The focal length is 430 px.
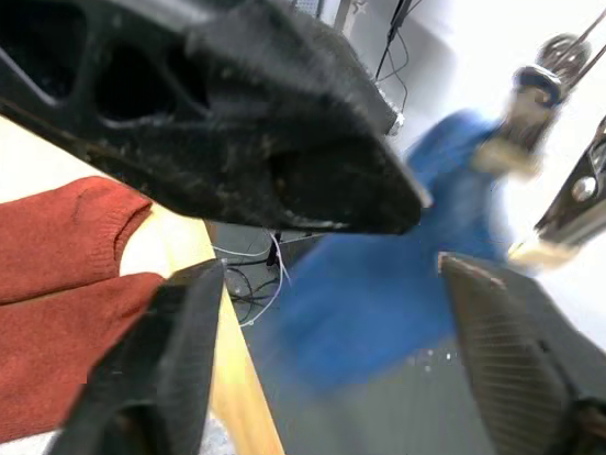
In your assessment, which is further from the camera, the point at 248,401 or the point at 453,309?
the point at 248,401

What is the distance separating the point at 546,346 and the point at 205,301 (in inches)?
2.42

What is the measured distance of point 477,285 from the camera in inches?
3.35

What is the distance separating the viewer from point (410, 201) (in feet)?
0.233

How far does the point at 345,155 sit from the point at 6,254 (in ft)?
0.972

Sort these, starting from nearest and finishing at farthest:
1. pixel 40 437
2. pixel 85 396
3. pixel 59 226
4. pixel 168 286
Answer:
pixel 85 396 → pixel 168 286 → pixel 40 437 → pixel 59 226

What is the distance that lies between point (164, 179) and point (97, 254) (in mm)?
262

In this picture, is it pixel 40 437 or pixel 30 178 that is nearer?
pixel 40 437

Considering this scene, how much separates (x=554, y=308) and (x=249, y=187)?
56 mm

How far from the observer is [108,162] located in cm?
6.1

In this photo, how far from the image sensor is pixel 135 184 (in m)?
0.063

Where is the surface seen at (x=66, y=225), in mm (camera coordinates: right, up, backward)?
(-168, 1, -298)

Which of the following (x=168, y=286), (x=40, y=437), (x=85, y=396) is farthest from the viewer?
(x=40, y=437)

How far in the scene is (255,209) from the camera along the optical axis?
6.5 cm

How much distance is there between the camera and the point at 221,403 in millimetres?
254

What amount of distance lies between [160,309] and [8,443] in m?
0.212

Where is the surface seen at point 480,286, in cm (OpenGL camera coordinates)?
(3.5, -1.2, -8.4)

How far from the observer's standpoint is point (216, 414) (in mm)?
249

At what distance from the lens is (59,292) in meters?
0.275

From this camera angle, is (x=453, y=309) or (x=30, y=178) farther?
(x=30, y=178)

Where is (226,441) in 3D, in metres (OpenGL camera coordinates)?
(-0.043, -0.119, -0.237)

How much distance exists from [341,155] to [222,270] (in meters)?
0.054

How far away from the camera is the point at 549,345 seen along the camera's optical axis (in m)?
0.065
